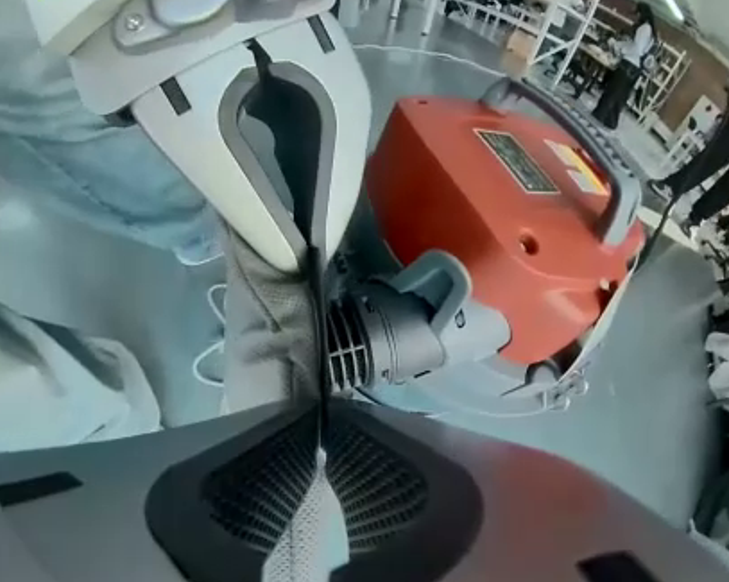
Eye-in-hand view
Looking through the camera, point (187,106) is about 0.066m away.
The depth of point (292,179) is 0.127m.
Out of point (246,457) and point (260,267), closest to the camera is point (246,457).
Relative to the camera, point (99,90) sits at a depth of 0.046m.
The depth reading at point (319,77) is 0.084m.
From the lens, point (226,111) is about 0.075m away.
